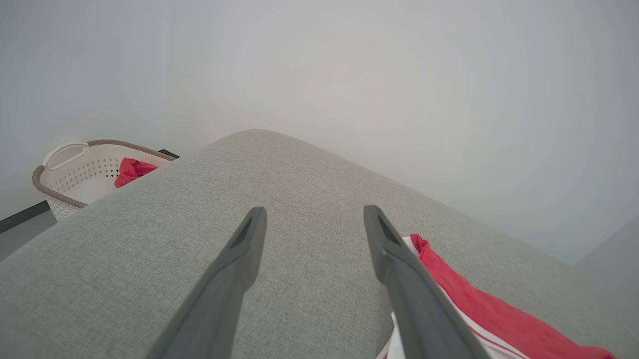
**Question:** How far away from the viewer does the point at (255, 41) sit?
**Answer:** About 551 mm.

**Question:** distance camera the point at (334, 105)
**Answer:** 569 mm or so.

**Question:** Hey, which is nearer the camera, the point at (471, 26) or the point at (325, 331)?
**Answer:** The point at (325, 331) is the nearer one.

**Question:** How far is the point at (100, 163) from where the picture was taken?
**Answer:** It's roughly 630 mm from the lens.

